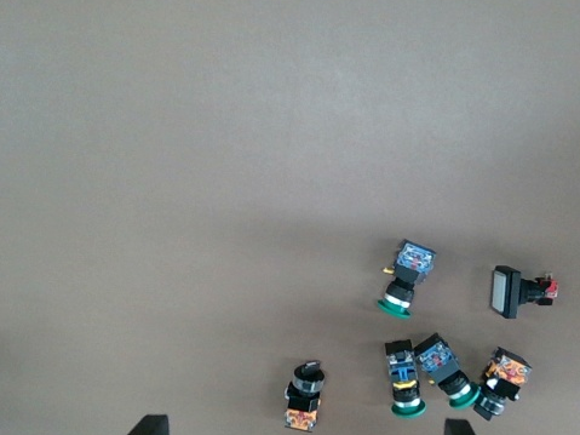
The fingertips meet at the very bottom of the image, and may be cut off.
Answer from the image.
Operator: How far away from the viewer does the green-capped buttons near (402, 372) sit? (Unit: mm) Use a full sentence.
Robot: In camera coordinates, the green-capped buttons near (402, 372) have a depth of 501mm.
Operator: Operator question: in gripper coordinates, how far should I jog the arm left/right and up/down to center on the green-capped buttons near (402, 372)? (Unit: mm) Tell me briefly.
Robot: You'd move 79mm to the right and 102mm down.
